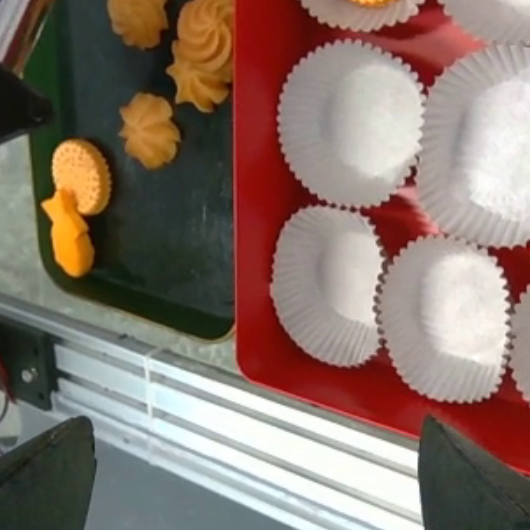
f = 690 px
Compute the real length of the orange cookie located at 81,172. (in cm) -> 5.0 cm
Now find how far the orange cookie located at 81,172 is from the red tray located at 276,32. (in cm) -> 18.6 cm
